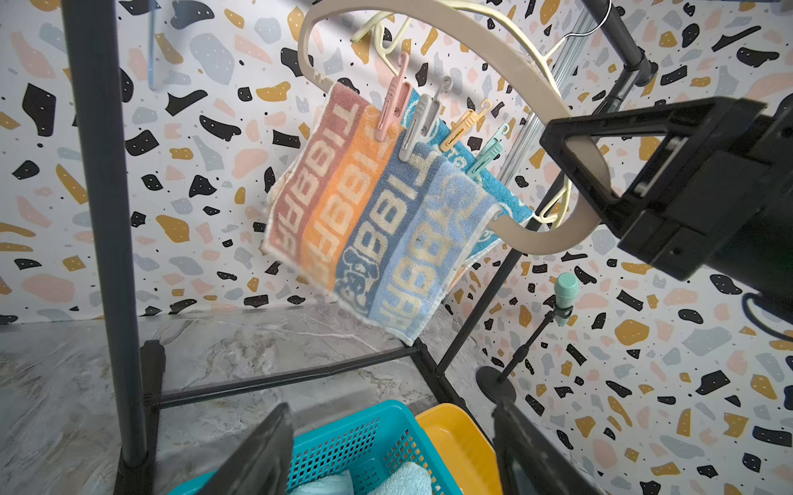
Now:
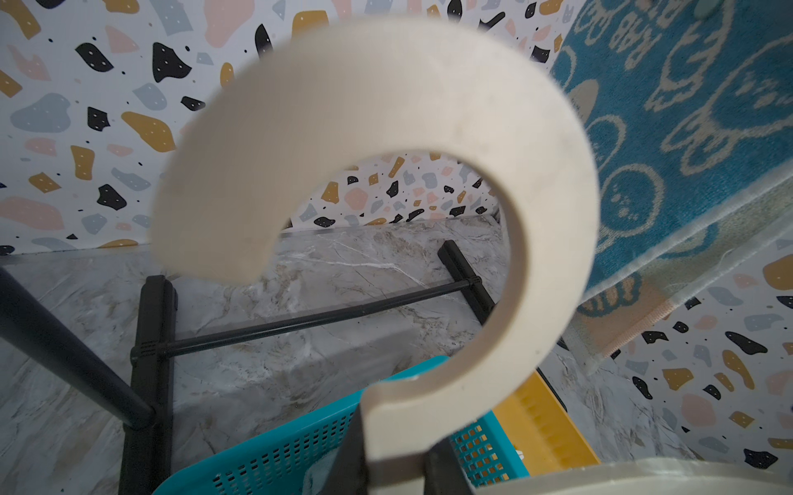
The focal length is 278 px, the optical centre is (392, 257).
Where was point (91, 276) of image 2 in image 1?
[86, 343]
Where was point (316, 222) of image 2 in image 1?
[289, 299]
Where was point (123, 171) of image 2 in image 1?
[141, 256]
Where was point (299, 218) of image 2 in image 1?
[275, 296]
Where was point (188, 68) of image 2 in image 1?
[214, 190]
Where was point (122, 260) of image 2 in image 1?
hidden
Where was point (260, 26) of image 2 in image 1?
[269, 167]
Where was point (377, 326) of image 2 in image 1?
[339, 385]
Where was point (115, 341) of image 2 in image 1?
[106, 398]
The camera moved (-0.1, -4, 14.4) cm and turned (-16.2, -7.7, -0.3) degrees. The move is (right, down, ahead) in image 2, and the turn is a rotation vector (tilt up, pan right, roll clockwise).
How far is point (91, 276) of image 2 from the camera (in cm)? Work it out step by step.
Same point in image 1: (86, 343)
Lens distortion: small
Without the rotation = (86, 343) rotated by (16.2, 7.7, 0.3) degrees = (168, 255)
Shift in x = 168 - 91 = 77 px
Pixels from centre = 168 - 392 = -224 px
Depth = (focal length × move right - pixels from centre × move ahead) / shift = (278 × (-0.1) - (-224) × 14.4) / 77 = (-27.8 - (-3225.6)) / 77 = 3197.8 / 77 = 41.5 cm
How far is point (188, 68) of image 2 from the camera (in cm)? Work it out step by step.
Same point in image 1: (214, 190)
Lens distortion: small, but non-square pixels can throw off triangulation
Depth by eye ≈ 34.1 cm
